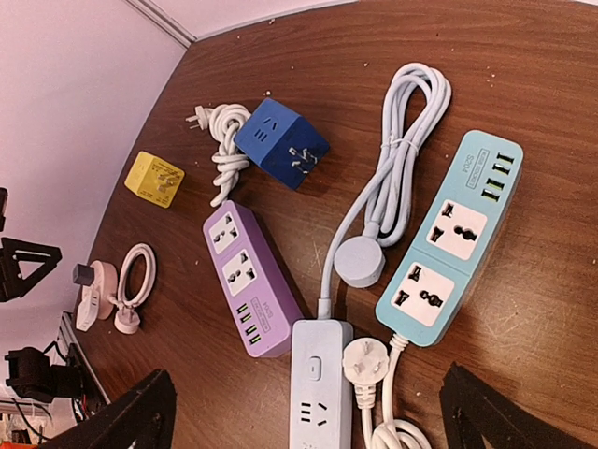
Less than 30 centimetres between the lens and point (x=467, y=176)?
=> Yes.
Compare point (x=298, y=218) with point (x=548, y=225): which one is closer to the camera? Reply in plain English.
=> point (x=548, y=225)
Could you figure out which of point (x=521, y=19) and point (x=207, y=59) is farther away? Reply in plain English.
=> I think point (x=207, y=59).
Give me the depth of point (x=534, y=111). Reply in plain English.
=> That's 21.2 centimetres.
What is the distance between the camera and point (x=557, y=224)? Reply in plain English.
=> The depth is 18.3 centimetres.
